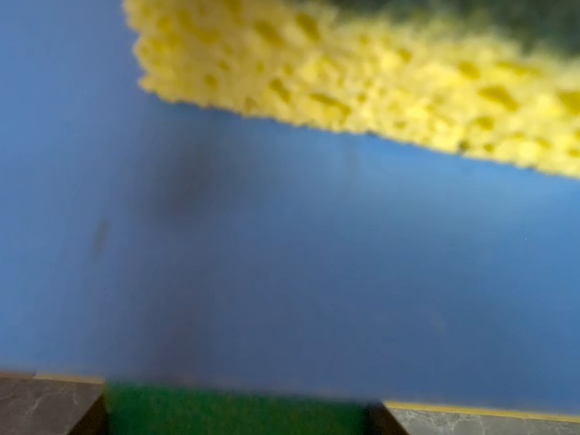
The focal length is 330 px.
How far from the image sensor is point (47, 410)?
0.137 meters

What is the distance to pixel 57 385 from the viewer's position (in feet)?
0.465

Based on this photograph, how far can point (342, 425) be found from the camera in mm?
83

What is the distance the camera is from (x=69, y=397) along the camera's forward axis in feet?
0.463

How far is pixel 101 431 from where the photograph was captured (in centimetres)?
7.2

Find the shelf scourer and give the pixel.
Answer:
(380, 68)

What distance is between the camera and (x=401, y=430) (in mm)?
78

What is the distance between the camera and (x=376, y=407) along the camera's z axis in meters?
0.086

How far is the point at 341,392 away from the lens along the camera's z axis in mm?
146
